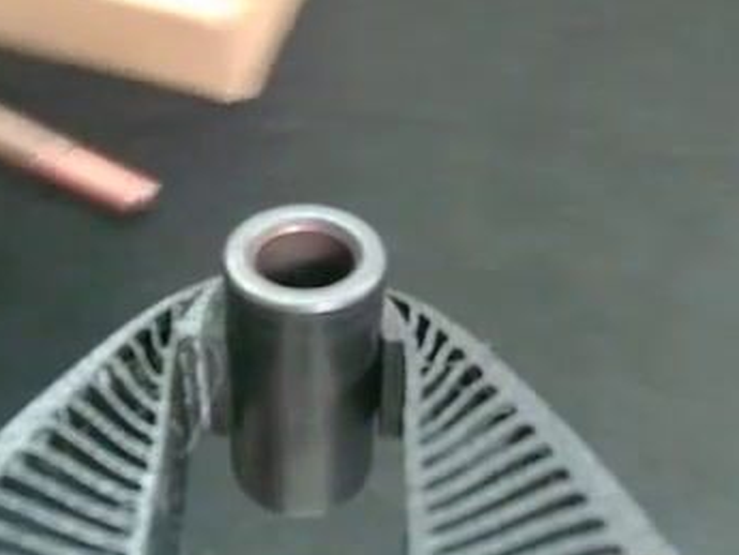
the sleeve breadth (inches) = 0.7
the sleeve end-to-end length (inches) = 1.6
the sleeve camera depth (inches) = 4.4
